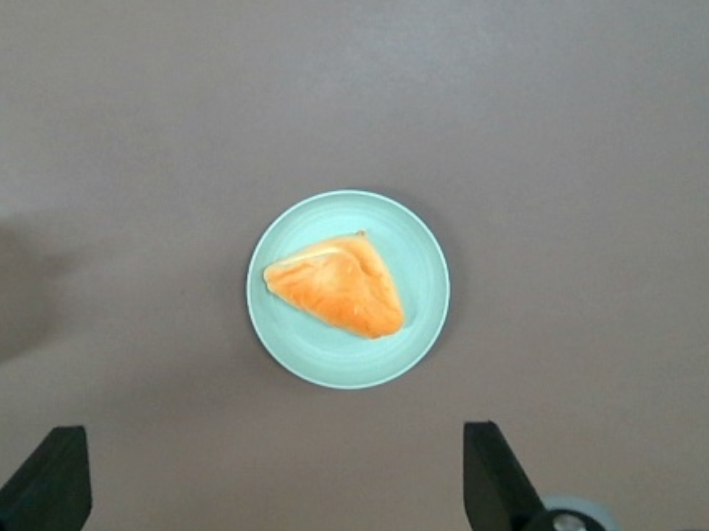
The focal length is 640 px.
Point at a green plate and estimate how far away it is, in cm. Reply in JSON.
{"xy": [317, 352], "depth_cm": 64.1}
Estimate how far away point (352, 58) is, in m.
0.626
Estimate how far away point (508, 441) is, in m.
0.658
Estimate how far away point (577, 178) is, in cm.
63.2
